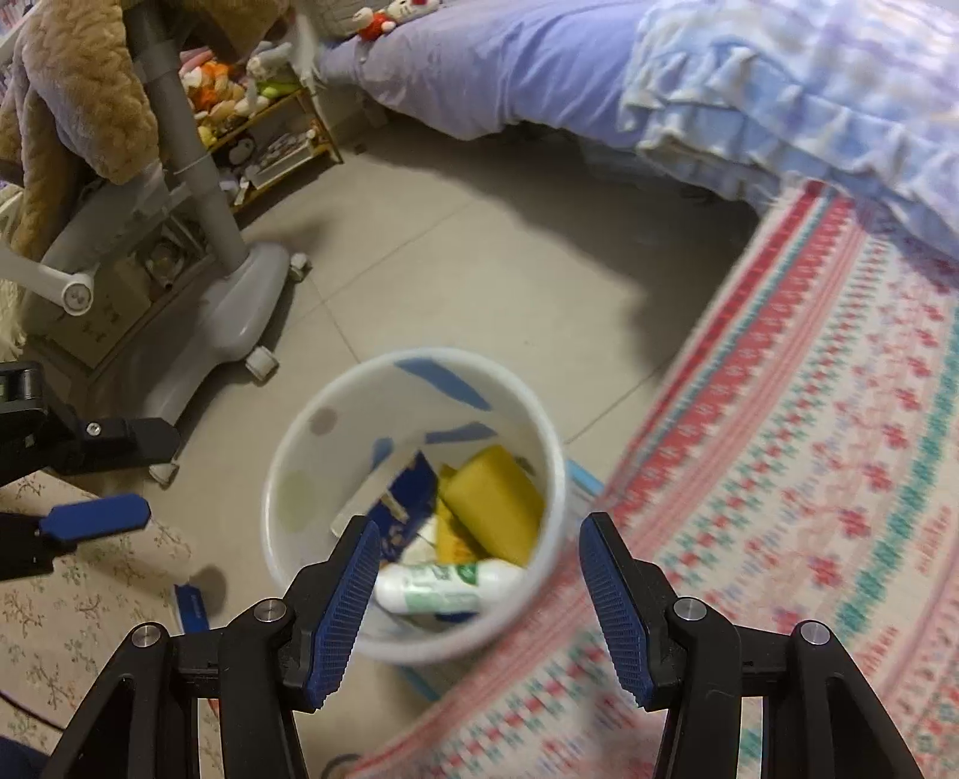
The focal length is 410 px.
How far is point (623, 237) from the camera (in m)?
0.69
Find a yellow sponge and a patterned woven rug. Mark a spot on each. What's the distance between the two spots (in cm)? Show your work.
Yellow sponge: at (491, 496), depth ≈ 28.5 cm
Patterned woven rug: at (787, 480), depth ≈ 14.0 cm
Gap across the image ≈ 12.9 cm
Depth gap = 28.5 − 14.0 = 14.5 cm
Distance = √(gap across the image² + depth gap²) = √(12.9² + 14.5²) = 19.4 cm
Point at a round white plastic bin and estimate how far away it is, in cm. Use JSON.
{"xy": [451, 401], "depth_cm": 29.0}
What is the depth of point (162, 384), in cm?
62.0
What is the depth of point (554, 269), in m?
0.69
